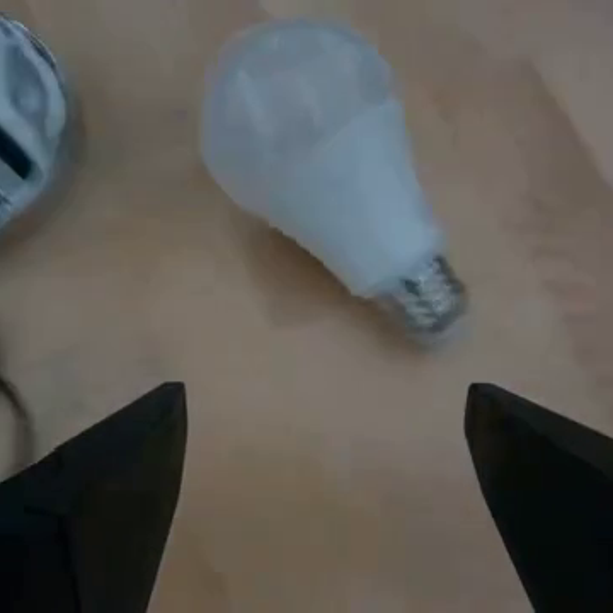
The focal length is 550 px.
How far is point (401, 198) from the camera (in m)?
0.15
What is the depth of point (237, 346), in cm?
17.4
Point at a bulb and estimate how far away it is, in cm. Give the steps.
Pixel: (305, 137)
Endpoints: (255, 214), (411, 161)
Span in pixels = √((411 − 255)² + (214 − 161)²) = 165 px
Actual span ≈ 4.6 cm
Depth = focal length × actual span / span in pixels = 550 × 4.6 / 165 = 15.3 cm
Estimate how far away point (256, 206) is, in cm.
15.9
